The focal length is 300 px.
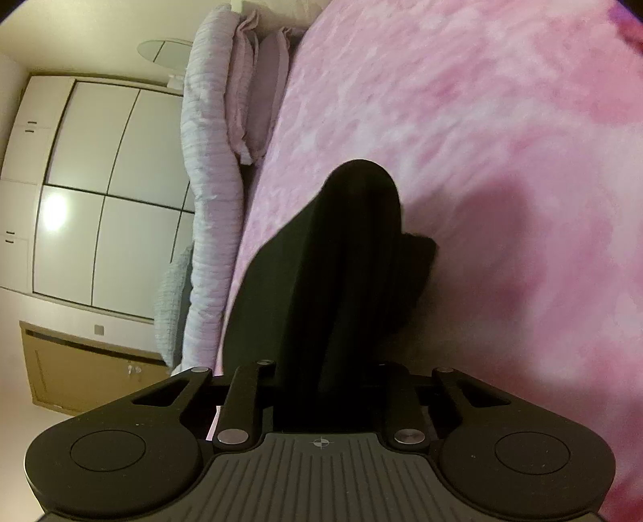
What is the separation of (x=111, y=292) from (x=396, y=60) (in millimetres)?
2418

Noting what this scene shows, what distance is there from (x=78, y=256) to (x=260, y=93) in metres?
2.03

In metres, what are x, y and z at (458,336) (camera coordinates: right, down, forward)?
(0.076, 0.026, 0.151)

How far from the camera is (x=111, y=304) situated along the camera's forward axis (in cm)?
197.4

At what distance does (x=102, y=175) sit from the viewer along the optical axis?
1.70 metres

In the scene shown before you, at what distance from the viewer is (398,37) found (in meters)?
0.20

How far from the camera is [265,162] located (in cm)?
65.5

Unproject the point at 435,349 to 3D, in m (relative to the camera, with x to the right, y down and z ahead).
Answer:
(0.067, 0.035, 0.165)

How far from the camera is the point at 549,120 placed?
89 millimetres

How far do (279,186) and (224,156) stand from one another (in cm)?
28.6

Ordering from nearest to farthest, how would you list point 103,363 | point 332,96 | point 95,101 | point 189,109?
1. point 332,96
2. point 189,109
3. point 95,101
4. point 103,363

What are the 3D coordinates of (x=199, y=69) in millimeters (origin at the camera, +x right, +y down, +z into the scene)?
(-306, -565, 588)

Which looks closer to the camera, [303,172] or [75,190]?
[303,172]

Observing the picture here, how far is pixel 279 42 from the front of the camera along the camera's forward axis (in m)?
0.64

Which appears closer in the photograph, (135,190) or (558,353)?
(558,353)

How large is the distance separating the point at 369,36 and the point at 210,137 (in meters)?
0.52

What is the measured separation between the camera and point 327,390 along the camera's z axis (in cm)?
8.7

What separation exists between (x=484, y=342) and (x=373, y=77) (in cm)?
26.8

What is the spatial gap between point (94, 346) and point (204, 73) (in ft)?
7.78

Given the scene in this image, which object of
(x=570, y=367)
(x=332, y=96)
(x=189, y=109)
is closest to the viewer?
(x=570, y=367)

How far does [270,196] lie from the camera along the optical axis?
56.1 centimetres

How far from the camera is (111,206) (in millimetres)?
1791

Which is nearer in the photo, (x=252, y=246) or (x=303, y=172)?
(x=303, y=172)
